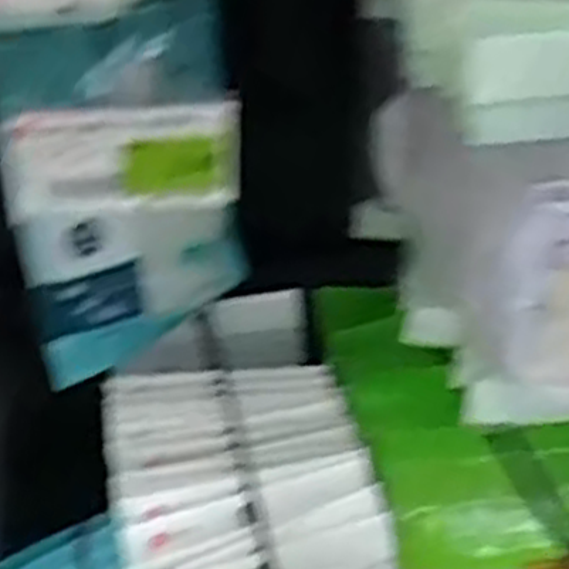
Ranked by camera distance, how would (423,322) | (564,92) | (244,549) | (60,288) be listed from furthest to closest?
(60,288), (423,322), (244,549), (564,92)

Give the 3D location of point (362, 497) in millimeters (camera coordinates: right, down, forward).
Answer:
(47, 128, 661)

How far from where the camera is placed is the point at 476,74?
54.3cm

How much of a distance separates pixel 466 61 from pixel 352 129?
9.07 inches

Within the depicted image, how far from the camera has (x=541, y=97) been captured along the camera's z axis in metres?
0.55

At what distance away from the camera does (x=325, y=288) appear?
0.89 meters

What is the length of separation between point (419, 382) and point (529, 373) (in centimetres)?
19.0

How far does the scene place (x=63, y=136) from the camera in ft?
1.33

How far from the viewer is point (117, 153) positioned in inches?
16.14

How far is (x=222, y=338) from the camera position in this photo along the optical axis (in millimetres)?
884

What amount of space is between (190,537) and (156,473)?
5.6 centimetres

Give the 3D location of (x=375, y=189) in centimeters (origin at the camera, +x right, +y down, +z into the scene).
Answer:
(6.4, -6.6, 79.9)

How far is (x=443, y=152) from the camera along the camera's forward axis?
0.61 metres

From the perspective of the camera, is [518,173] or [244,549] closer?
[518,173]

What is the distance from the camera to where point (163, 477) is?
685mm

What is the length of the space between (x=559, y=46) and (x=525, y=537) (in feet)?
1.05

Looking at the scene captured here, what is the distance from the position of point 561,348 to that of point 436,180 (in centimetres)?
11.7

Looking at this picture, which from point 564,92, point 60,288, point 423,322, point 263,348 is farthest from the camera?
point 263,348

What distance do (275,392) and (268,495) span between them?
12.0 cm

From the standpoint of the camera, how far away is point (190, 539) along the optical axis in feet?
2.13

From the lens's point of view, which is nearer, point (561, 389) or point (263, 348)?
point (561, 389)

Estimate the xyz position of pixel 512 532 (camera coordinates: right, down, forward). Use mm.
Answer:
(146, 160, 713)
